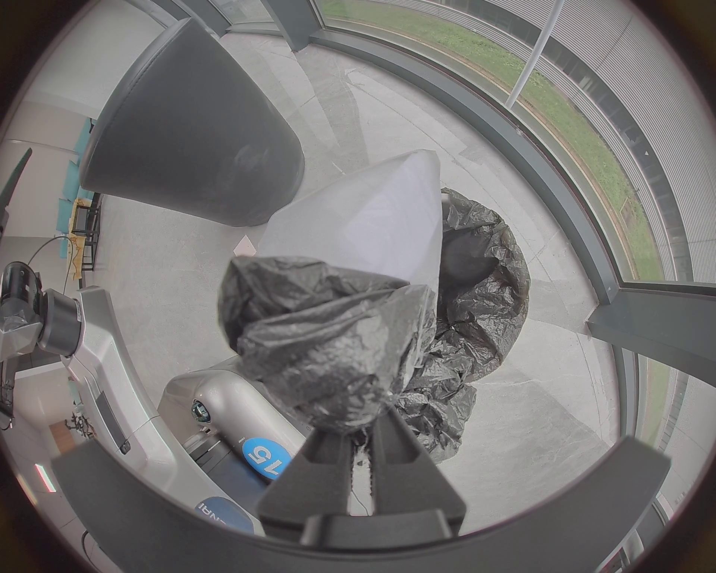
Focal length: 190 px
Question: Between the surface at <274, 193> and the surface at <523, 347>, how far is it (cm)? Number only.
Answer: 71.7

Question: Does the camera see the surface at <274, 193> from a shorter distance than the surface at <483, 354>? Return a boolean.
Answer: false

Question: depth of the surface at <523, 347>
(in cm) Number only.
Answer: 38.4

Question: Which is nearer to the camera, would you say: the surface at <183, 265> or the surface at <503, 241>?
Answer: surface at <503, 241>

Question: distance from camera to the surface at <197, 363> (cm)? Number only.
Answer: 61.9

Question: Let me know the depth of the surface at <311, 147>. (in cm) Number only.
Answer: 47.3

